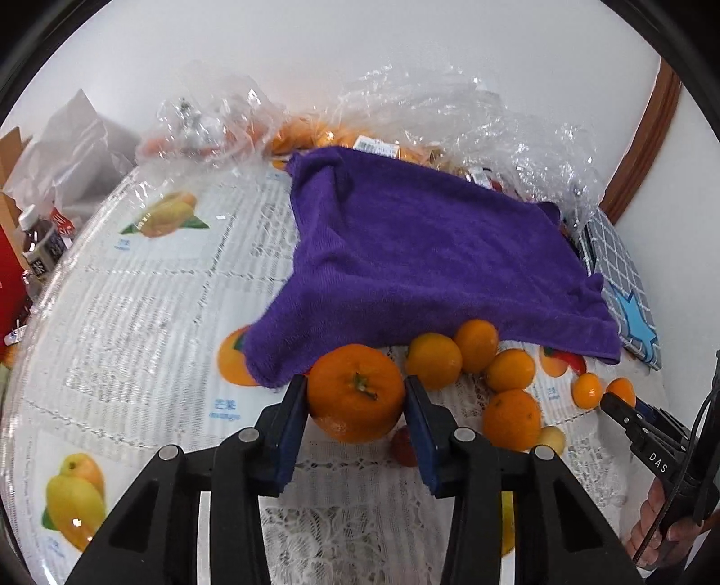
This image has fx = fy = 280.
Could you tell me how far apart the stemmed orange near (356, 396) and the purple towel near (419, 252) really are? Use cm.
16.9
Estimate the stemmed orange's real width, not how big it looks in the image. Use cm.
3.8
How far away from the viewer does the purple towel sit? Use cm.
23.5
Which is further into the scene, the fruit-print tablecloth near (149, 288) or the stemmed orange?
fruit-print tablecloth
